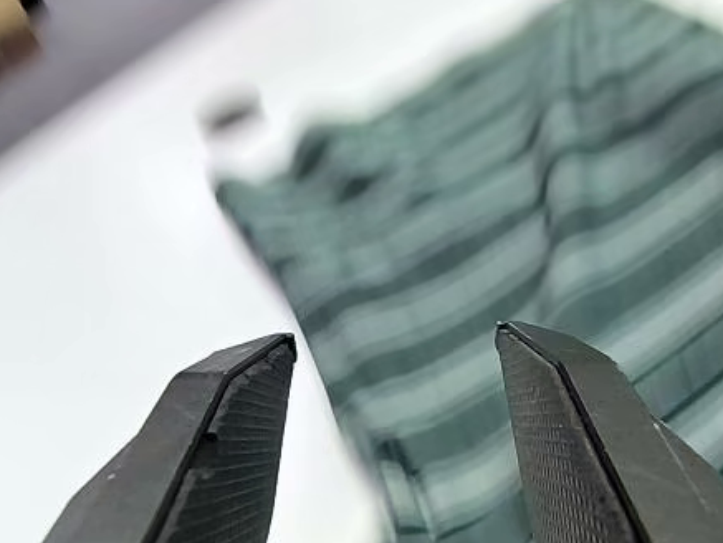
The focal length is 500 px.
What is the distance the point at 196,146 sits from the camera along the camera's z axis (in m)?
0.40

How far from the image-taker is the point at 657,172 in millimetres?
288

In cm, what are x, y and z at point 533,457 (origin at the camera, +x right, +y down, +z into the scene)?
(2.9, 3.1, 8.2)

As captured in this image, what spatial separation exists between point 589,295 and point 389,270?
0.10m

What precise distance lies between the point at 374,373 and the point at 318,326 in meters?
0.04

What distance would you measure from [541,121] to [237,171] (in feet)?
0.69

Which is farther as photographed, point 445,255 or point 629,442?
point 445,255

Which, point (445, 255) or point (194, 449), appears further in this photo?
point (445, 255)

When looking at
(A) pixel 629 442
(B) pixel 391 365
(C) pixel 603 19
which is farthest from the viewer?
(C) pixel 603 19

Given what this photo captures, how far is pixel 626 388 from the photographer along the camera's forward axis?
0.221 feet

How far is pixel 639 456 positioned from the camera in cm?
5.7

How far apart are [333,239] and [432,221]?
0.201ft

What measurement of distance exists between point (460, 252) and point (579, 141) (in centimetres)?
10.2

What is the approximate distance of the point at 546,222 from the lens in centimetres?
28.2

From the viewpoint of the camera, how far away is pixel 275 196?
1.125ft

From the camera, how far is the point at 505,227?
0.953 ft

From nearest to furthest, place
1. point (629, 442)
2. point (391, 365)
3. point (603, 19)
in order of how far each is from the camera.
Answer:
point (629, 442), point (391, 365), point (603, 19)

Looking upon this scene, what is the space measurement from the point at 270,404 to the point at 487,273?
0.677ft

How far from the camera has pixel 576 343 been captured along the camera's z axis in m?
0.08

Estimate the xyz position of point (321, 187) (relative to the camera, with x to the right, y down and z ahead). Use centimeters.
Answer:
(-2.6, -5.5, 33.9)

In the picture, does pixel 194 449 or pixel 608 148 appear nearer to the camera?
pixel 194 449

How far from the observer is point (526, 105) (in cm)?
34.8

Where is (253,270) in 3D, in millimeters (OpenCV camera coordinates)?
(-66, 0, 310)
